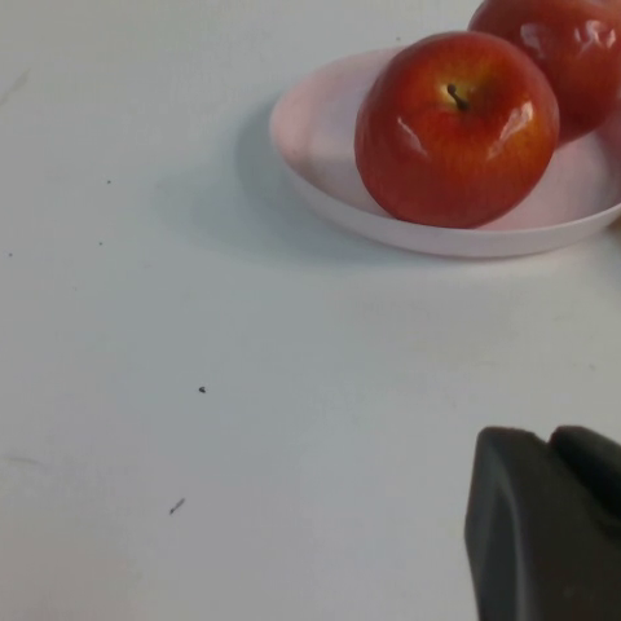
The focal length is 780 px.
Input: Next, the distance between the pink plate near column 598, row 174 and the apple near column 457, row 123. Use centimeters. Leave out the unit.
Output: 11.3
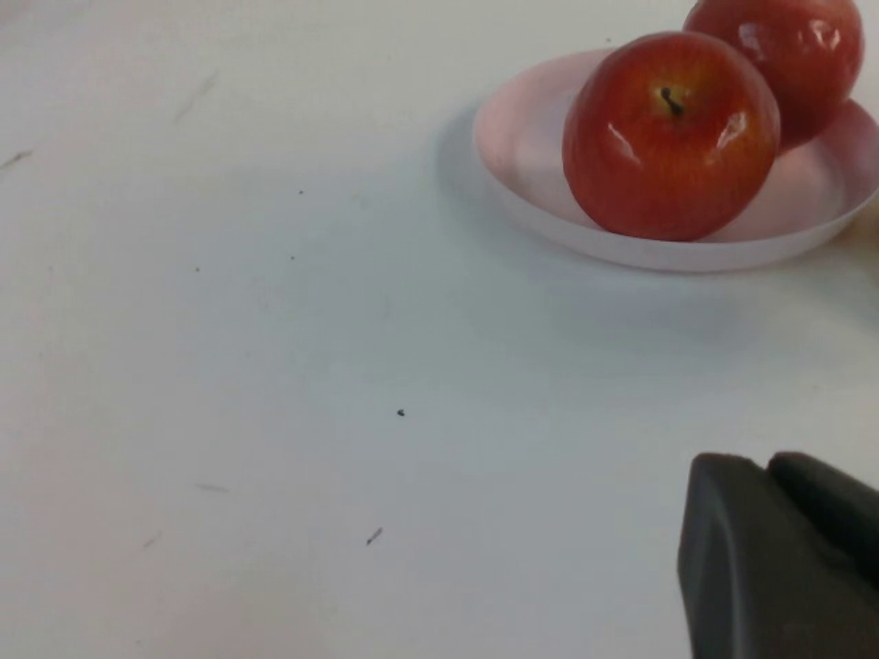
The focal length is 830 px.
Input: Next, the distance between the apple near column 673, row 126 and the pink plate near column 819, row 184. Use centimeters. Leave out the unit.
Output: 11.2
